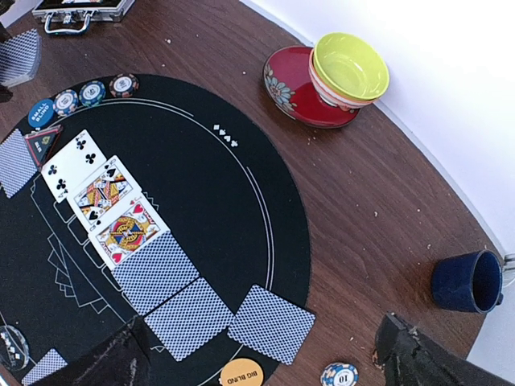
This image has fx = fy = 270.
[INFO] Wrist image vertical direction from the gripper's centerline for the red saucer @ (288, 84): Up.
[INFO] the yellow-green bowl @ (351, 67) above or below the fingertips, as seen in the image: Above.
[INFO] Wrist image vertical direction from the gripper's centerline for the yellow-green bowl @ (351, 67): Up.
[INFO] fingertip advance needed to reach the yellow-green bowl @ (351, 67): 345 mm.
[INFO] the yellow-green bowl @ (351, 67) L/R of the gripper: Right.
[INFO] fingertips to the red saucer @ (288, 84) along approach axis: 353 mm.
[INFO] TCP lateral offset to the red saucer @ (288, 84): Right 37 mm.
